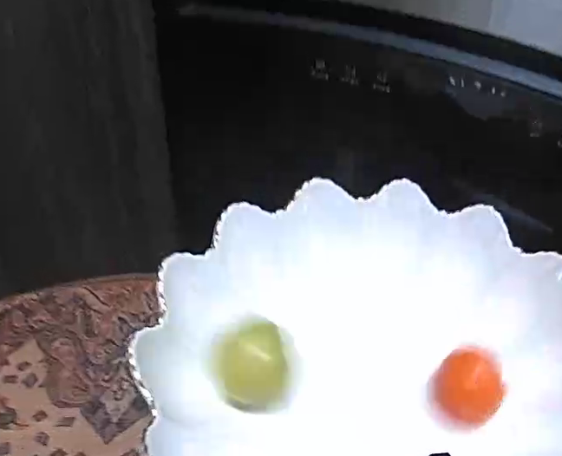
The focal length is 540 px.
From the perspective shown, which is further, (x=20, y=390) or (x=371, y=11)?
(x=371, y=11)

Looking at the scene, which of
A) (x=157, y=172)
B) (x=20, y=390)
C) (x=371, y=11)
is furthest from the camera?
(x=157, y=172)

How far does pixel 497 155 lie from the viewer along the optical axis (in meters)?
0.43

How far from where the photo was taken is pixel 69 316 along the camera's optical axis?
36.1cm

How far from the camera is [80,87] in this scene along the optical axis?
1.626 ft

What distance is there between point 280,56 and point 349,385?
0.29 m

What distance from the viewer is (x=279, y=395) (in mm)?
297

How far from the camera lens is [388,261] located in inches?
14.63

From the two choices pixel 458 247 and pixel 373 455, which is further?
pixel 458 247

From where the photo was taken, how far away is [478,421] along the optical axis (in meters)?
0.29

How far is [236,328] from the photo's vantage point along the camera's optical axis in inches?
11.61

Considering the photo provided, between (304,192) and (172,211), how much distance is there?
321 millimetres

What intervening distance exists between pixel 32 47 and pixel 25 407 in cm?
31.0

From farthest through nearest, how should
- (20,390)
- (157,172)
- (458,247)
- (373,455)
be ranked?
(157,172), (458,247), (20,390), (373,455)

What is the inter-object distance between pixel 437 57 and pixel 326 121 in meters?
0.12

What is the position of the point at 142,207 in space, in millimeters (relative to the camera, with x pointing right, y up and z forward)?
(-171, 27, 651)

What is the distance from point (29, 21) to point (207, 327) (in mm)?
313

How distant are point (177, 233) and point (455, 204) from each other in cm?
35.0

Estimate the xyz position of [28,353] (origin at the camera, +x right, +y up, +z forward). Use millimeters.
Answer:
(-174, -84, 333)

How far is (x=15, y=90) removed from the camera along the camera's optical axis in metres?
0.42

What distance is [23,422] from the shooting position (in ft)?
0.95

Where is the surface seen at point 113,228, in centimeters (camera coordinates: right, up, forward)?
(-19.7, 0.2, 61.1)
